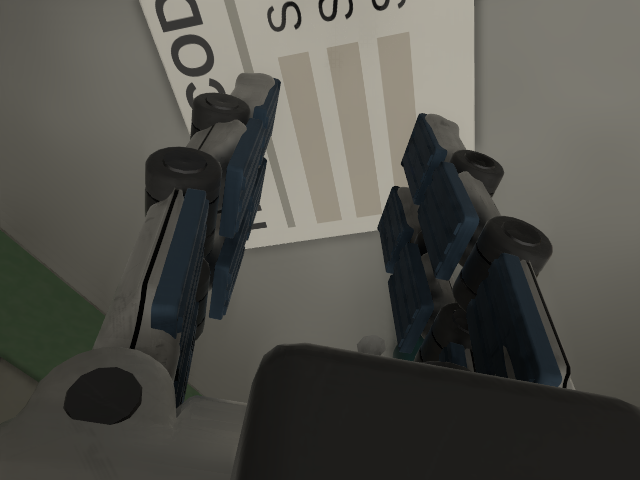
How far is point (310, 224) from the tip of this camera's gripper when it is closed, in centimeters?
19.3

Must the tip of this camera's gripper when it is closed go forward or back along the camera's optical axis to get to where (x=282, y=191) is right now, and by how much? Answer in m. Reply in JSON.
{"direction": "forward", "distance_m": 0.177}

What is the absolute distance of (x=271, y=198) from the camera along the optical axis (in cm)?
33.0

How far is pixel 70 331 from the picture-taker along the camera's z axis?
1.671m

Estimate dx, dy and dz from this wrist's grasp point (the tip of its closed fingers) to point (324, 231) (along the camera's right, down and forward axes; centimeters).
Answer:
(-0.1, 1.0, 19.6)

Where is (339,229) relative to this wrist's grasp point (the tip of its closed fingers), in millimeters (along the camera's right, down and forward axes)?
(10, 8, 195)

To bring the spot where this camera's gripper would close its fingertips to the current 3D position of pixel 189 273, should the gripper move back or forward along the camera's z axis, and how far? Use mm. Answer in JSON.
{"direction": "back", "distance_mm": 75}

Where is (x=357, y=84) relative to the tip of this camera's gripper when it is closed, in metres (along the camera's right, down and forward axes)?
(0.018, -0.077, 0.132)

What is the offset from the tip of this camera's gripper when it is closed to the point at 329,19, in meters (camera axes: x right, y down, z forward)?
(0.001, -0.106, 0.112)

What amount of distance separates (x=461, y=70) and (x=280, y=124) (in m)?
0.113

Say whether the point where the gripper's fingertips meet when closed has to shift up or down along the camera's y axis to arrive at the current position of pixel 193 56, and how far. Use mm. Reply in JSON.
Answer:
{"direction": "up", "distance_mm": 91}

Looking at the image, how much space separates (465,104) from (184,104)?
6.79 inches

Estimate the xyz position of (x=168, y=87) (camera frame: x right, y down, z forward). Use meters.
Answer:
(-0.093, -0.094, 0.290)

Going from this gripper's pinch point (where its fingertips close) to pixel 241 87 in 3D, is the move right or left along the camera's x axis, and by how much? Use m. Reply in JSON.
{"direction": "left", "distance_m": 0.027}

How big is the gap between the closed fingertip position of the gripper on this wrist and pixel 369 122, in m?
0.159

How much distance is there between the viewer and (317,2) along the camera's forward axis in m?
0.256

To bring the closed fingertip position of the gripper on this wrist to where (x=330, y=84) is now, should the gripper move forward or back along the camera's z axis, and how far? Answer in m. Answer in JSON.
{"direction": "forward", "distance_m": 0.133}

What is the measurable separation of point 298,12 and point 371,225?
14.9 centimetres

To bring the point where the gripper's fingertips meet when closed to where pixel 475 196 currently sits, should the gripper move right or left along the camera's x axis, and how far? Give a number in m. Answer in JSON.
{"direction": "right", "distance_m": 0.034}

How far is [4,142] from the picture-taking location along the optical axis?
0.315m
